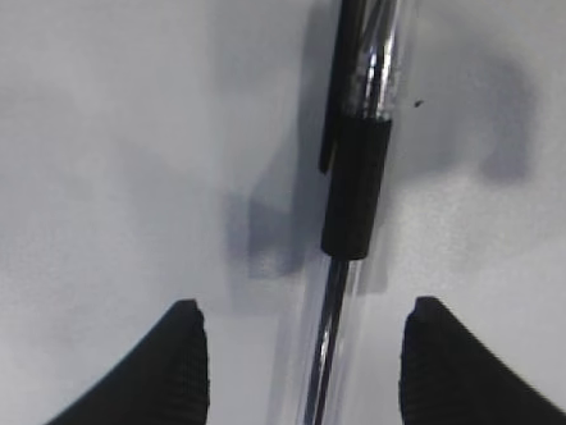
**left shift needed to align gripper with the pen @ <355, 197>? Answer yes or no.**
no

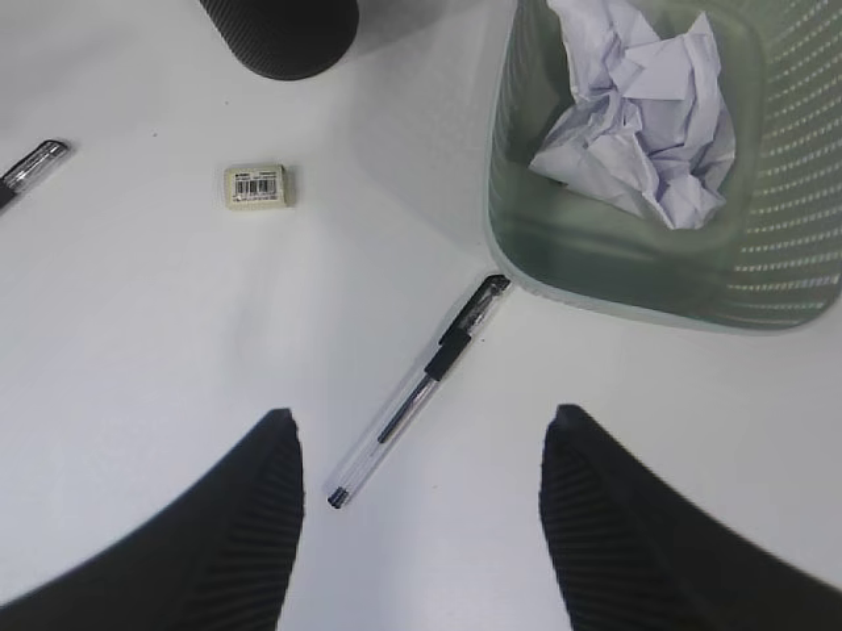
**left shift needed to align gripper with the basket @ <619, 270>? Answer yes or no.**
no

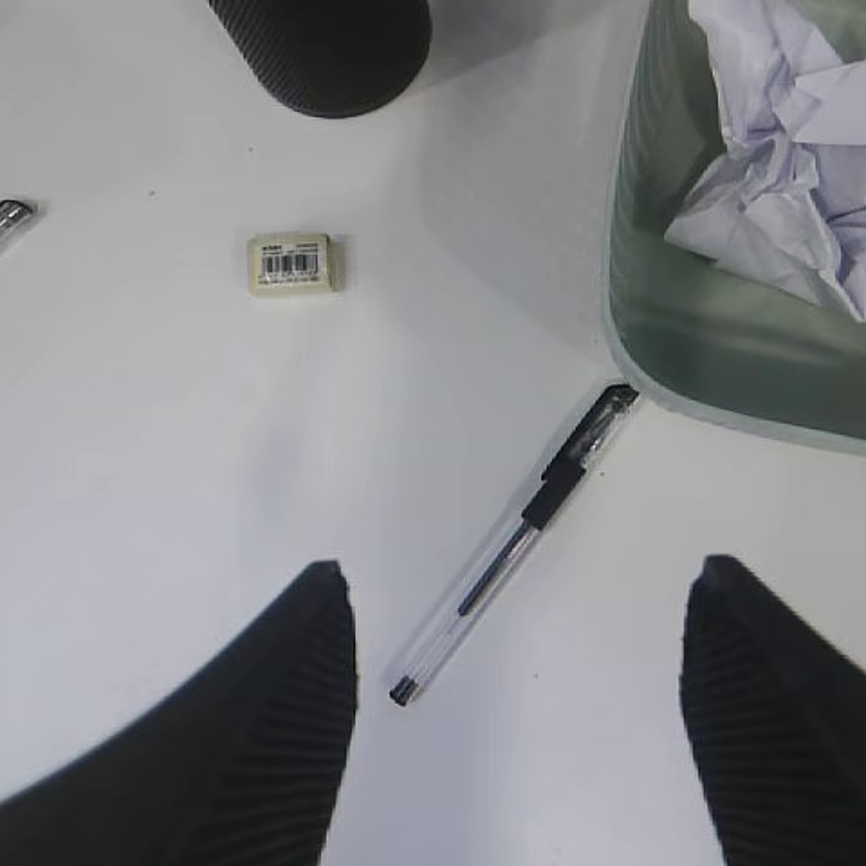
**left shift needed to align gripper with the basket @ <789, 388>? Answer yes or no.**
no

